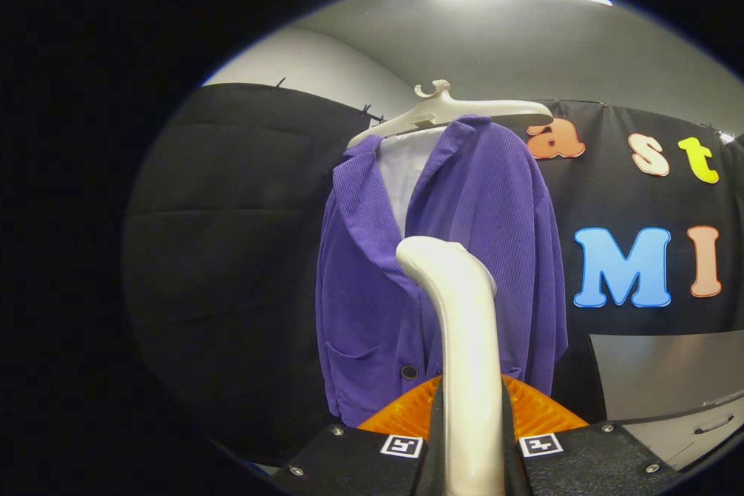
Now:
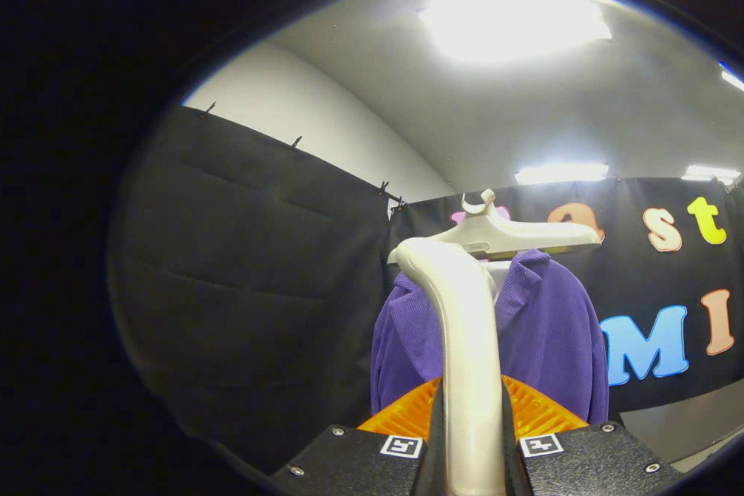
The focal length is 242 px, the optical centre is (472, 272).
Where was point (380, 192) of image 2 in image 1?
[362, 114]
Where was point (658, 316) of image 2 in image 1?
[639, 235]
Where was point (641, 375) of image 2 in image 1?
[619, 299]
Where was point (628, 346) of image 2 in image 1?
[606, 263]
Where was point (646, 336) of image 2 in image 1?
[625, 255]
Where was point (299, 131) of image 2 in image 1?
[283, 73]
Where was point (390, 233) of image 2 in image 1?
hidden
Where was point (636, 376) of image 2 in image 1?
[613, 300]
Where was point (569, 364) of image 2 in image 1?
[502, 218]
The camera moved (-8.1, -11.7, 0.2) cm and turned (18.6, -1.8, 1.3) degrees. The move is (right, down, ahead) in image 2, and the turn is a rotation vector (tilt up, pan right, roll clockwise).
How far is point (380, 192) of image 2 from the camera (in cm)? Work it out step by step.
In image 1: (362, 114)
Lens distortion: too large to triangulate
Depth: about 124.2 cm
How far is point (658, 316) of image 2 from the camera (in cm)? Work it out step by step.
In image 1: (639, 235)
Lens distortion: too large to triangulate
Depth: about 68.3 cm
